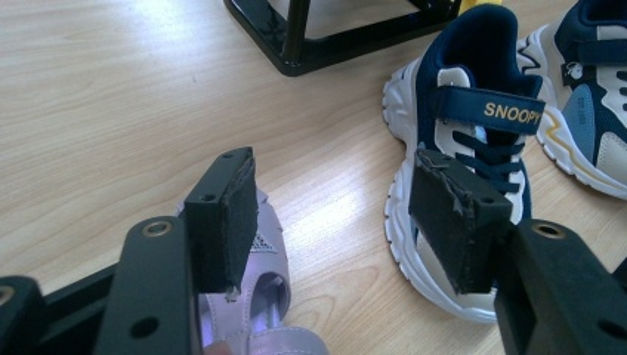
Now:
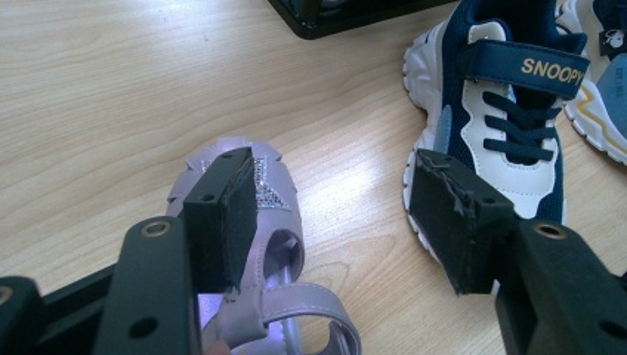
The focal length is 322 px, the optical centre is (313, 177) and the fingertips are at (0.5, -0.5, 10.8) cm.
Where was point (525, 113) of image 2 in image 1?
[492, 149]
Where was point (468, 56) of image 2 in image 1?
[437, 99]
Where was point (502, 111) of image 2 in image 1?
[470, 149]
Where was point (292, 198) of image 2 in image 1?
[277, 239]
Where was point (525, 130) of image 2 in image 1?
[492, 166]
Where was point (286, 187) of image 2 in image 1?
[271, 228]
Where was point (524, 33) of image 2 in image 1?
[489, 72]
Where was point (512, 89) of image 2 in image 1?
[479, 127]
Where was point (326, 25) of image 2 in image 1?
[308, 64]
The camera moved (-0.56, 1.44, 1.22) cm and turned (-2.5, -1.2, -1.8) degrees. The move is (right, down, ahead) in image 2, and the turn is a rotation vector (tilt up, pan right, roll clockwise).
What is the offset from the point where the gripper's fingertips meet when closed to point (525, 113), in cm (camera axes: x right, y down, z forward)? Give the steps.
Same point in image 1: (492, 149)
Lens distortion: small
Without the rotation = (492, 149) rotated by (2.5, 1.2, 1.8) degrees = (503, 140)
Shift in y = 140 - 113 = 27 px
Pixels from centre = 140 - 177 = -37 px
Depth = (focal length * move down - pixels from centre * move ahead) / shift = (322 * 1.44 - (-37) * 1.22) / 27 = (463.68 - (-45.14)) / 27 = 508.82 / 27 = 18.8 cm
Right of the camera ≈ 12.5 cm
Down from the camera ≈ -3.8 cm
Offset = (right, down, depth) - fingertips = (12.5, -3.8, 18.8) - (0.5, -0.5, 10.8) = (12.0, -3.3, 8.0) cm
Between the fingers? no
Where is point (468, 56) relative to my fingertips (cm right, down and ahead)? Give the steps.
Same point in image 1: (437, 99)
Lens distortion: small
Without the rotation = (437, 99) rotated by (2.5, 1.2, 1.8) degrees = (449, 87)
Shift in y = 87 - 56 = 31 px
Pixels from centre = 87 - 177 = -90 px
Depth = (focal length * move down - pixels from centre * move ahead) / shift = (322 * 1.44 - (-90) * 1.22) / 31 = (463.68 - (-109.8)) / 31 = 573.48 / 31 = 18.5 cm
Right of the camera = (x - centre x) * depth / focal length = (468 - 313) * 18.5 / 322 = 8.9 cm
Down from the camera = (y - centre y) * depth / focal length = (56 - 177) * 18.5 / 322 = -7.0 cm
Offset = (right, down, depth) - fingertips = (8.9, -7.0, 18.5) - (0.5, -0.5, 10.8) = (8.4, -6.5, 7.7) cm
Between the fingers? no
